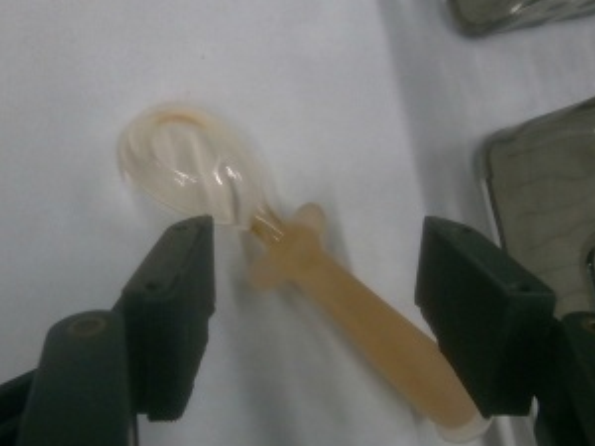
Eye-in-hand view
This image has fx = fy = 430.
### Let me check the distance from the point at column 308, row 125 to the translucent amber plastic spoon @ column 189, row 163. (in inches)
1.5 inches.

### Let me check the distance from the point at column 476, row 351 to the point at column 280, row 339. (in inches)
2.5 inches.

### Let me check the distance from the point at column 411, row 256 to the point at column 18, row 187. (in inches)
4.5 inches.

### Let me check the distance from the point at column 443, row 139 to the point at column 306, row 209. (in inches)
2.1 inches.

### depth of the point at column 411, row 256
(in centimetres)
13.9 centimetres.

